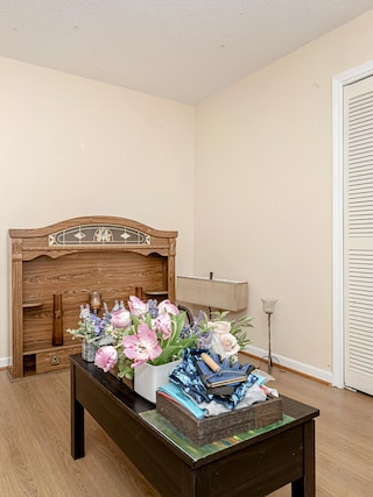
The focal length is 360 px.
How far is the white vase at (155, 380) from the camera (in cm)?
127.1
